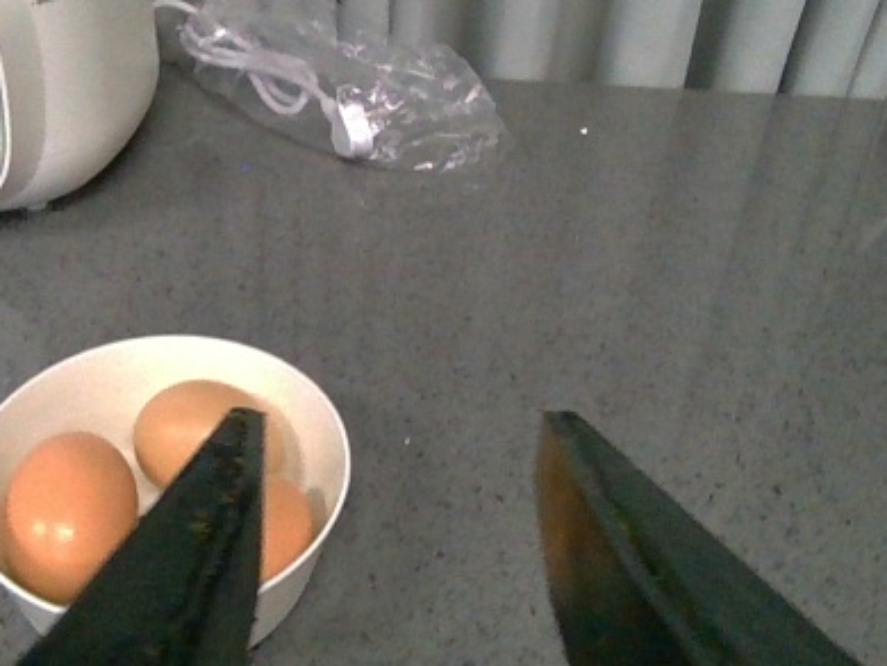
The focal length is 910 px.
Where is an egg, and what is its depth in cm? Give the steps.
Location: (69, 514)
Edges: (12, 574), (115, 450)
Size in the image = sqrt((115 - 12)^2 + (574 - 450)^2) = 161 px
Physical size ≈ 4.8 cm
Distance = focal length * physical size / size in the image = 910 * 4.8 / 161 = 27.1 cm
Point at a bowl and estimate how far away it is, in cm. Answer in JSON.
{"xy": [94, 392], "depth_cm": 32.2}
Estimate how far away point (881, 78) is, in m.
0.674
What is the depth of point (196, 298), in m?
0.436
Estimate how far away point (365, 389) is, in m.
0.383
